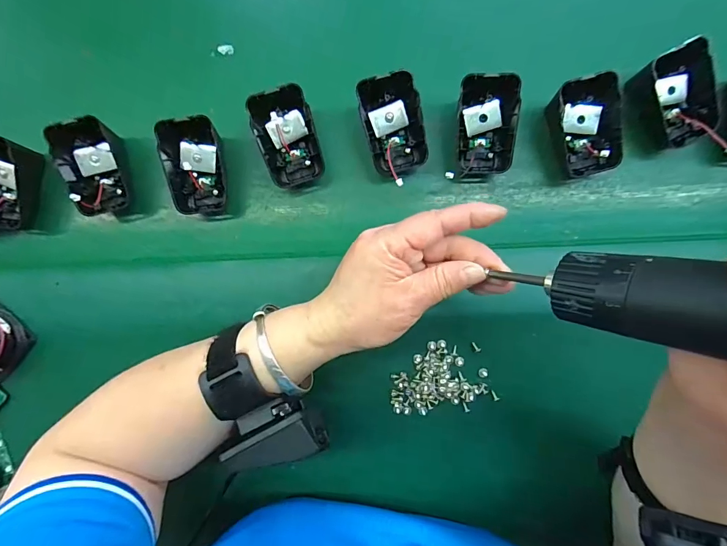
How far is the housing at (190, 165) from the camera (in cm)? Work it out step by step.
Edge pixels: (189, 116), (206, 216)
True span ≈ 8.0 cm
Span in pixels = √((206 - 189)² + (216 - 116)²) = 101 px
Focal length ≈ 380 px
Depth = focal length · true span / span in pixels = 380 · 8.0 / 101 = 30.1 cm
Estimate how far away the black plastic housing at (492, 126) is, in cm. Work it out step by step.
Edge pixels: (487, 74), (485, 179)
True span ≈ 8.1 cm
Span in pixels = √((487 - 485)² + (179 - 74)²) = 105 px
Depth = focal length · true span / span in pixels = 380 · 8.1 / 105 = 29.3 cm
